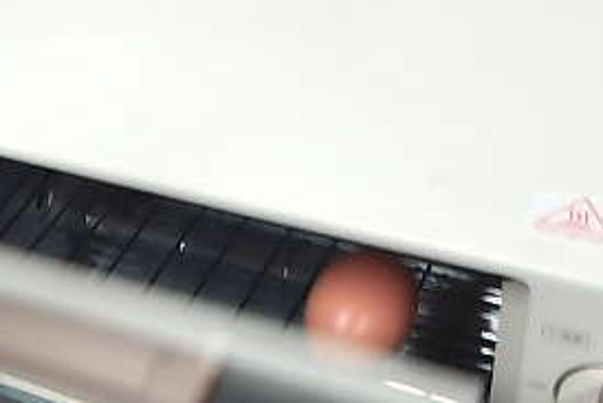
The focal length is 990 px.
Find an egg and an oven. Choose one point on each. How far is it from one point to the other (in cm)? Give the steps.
Egg: pixel (364, 298), depth ≈ 41.1 cm
Oven: pixel (370, 27), depth ≈ 37.8 cm
Offset in the image plane ≈ 10.2 cm
Depth offset = 41.1 − 37.8 = 3.3 cm
Total distance = √(offset in the image plane² + depth offset²) = √(10.2² + 3.3²) = 10.7 cm
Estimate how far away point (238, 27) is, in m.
0.390
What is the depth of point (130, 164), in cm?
34.4
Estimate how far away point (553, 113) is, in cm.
33.1
